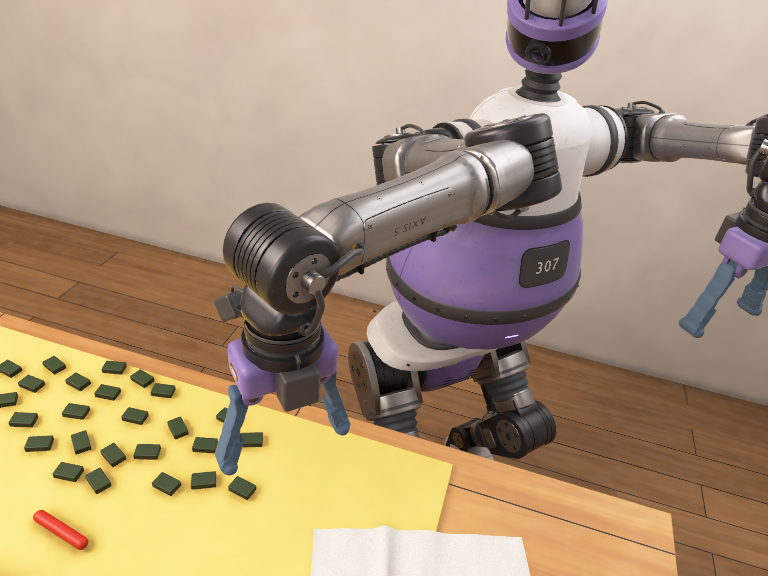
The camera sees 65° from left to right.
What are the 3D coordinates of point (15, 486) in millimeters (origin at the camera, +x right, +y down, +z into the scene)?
(-509, 274, 825)

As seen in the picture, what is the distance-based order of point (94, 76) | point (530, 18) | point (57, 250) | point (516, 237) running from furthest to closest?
1. point (57, 250)
2. point (94, 76)
3. point (516, 237)
4. point (530, 18)

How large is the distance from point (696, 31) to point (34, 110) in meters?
2.411

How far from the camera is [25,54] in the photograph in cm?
229.5

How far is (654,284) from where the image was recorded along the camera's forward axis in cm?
205.8

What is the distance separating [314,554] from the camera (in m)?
0.786

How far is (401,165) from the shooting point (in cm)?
87.3

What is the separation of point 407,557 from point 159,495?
1.162 ft

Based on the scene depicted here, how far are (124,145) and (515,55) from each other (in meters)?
1.916

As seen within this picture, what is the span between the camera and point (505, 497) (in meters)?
0.893

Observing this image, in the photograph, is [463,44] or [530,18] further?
[463,44]

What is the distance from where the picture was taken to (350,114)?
2042 mm

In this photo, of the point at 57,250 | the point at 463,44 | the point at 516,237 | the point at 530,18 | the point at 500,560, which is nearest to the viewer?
the point at 500,560

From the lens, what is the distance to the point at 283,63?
2.012 meters

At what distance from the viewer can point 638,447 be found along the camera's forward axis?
77.56 inches

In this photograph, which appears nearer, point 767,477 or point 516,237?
point 516,237

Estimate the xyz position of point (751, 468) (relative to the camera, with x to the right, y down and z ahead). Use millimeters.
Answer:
(1196, 587, 1944)

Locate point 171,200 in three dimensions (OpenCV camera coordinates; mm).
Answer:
(-882, -363, 2480)

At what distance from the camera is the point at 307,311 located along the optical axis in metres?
0.469

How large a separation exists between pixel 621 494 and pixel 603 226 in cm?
85.3

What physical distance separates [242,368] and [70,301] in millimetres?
2107

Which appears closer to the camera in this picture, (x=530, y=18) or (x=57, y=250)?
(x=530, y=18)

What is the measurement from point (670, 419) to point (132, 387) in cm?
181.7
